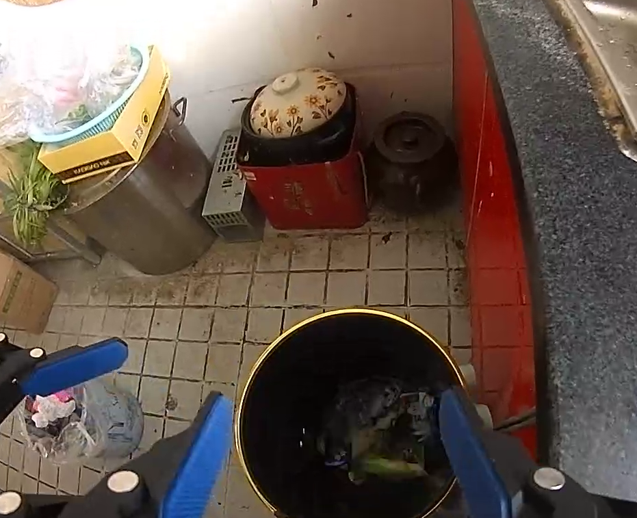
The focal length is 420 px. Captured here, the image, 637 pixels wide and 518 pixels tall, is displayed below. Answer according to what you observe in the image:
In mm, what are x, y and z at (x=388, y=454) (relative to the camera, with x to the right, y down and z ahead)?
(97, 272, 539)

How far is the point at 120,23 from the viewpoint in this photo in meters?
0.800

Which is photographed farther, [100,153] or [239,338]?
[239,338]

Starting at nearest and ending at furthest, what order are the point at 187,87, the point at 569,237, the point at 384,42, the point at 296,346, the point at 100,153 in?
1. the point at 569,237
2. the point at 296,346
3. the point at 100,153
4. the point at 384,42
5. the point at 187,87

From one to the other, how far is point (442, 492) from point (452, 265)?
0.675 m

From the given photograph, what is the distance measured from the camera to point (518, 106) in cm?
19.2

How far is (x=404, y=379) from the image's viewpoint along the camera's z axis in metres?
0.574

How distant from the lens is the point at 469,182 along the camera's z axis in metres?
0.724

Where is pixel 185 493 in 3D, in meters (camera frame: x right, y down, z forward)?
(-0.030, 0.051, 0.079)

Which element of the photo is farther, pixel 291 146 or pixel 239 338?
pixel 239 338

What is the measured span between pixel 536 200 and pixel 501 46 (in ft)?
0.388

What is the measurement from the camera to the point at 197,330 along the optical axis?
104.8 cm

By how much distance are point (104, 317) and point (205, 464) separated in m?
1.234

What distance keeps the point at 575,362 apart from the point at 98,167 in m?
0.911

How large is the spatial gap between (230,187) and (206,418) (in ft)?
3.200

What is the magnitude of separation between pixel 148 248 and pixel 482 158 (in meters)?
0.846

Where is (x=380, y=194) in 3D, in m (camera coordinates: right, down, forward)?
(0.151, -0.158, 1.014)

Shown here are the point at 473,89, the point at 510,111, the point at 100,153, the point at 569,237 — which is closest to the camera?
the point at 569,237

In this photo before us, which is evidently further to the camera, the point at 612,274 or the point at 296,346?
the point at 296,346

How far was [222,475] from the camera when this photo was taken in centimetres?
85.9

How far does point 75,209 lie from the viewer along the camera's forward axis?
2.777 ft

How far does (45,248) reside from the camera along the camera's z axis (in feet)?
3.866

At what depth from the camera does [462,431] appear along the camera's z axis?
0.097 metres
